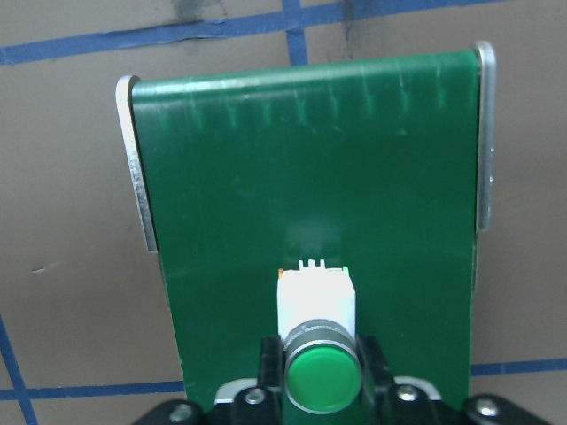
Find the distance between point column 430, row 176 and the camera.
7.2 in
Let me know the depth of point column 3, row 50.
9.6 in
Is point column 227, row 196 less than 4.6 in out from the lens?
no
